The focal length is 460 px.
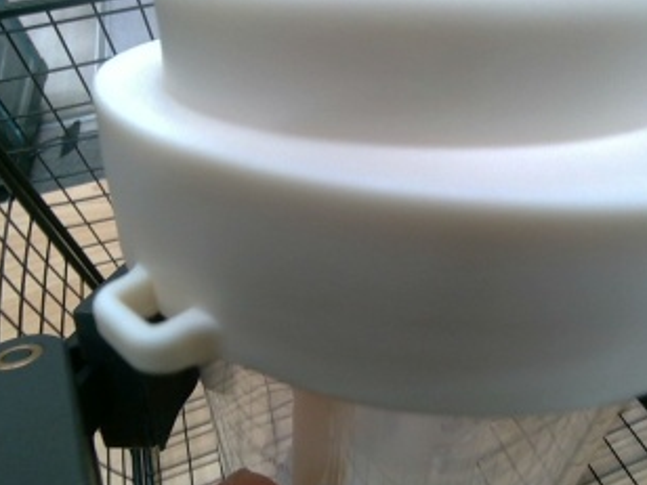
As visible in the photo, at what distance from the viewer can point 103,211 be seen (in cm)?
30.8

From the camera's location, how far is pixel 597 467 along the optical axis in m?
0.182

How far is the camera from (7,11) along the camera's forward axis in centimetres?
13.2

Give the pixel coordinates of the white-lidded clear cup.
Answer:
(429, 198)

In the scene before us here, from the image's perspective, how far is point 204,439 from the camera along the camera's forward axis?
207mm

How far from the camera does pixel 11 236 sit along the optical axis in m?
0.300

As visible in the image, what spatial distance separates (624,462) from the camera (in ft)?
0.596
